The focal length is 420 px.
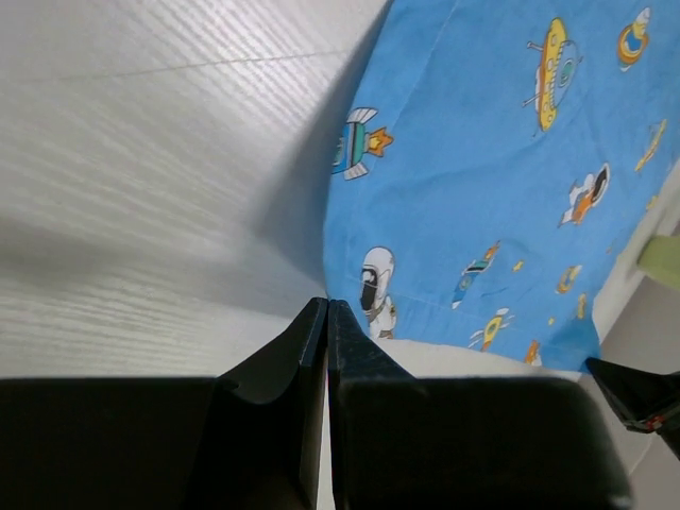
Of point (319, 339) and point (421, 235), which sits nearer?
point (319, 339)

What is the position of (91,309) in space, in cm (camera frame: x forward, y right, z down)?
(13.2, -8.0, 1.6)

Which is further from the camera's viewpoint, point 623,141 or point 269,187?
point 623,141

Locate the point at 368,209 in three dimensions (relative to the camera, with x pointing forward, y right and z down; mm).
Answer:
(191, 12, -23)

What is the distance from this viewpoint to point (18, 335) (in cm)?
12.1

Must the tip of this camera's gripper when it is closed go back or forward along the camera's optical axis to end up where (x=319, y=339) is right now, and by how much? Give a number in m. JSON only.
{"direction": "back", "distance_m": 0.046}

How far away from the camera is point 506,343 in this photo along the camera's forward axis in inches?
15.89

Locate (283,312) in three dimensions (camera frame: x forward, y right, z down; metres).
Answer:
(0.188, -0.027, 0.023)

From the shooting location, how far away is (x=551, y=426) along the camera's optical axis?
0.102 ft

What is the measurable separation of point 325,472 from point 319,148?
125 mm

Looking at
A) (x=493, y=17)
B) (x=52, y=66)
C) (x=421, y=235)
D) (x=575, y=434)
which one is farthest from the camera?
(x=421, y=235)

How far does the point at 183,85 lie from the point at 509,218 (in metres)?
0.229

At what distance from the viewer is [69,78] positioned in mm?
103

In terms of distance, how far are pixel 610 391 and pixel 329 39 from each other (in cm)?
54.3

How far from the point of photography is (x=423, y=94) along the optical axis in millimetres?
180

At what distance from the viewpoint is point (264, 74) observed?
135 mm

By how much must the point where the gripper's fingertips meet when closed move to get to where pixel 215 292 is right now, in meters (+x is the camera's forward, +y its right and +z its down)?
(0.010, -0.043, -0.004)

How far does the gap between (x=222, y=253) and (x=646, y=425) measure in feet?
1.786

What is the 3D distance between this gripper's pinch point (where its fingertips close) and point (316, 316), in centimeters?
2.9

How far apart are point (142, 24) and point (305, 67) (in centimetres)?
5.3

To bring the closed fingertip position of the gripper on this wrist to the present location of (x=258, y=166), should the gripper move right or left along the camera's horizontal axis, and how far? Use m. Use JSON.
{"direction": "left", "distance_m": 0.024}

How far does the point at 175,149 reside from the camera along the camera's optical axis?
0.128 metres

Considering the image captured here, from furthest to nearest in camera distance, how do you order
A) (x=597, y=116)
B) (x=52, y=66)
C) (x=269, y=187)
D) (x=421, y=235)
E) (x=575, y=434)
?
(x=597, y=116) → (x=421, y=235) → (x=269, y=187) → (x=52, y=66) → (x=575, y=434)

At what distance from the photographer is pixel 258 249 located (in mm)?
164

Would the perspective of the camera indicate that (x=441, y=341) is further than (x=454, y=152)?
Yes

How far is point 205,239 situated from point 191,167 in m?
0.027

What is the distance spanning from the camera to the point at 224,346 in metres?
0.175
